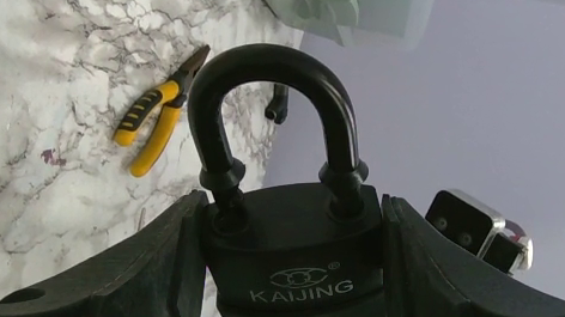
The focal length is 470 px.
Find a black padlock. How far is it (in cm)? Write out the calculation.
Location: (291, 253)
Edge pixels: (214, 198), (362, 185)
Size in the image = √((362 − 214)² + (198 − 185)²) = 149 px
True size ≈ 4.1 cm
Depth = focal length × true size ÷ size in the image = 470 × 4.1 ÷ 149 = 12.9 cm
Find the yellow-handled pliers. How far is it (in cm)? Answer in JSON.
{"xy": [171, 93], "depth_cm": 40.6}
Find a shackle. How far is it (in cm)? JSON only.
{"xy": [274, 63], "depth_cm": 10.3}
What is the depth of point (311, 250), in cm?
12.4
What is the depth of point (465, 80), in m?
0.891
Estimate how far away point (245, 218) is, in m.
0.133
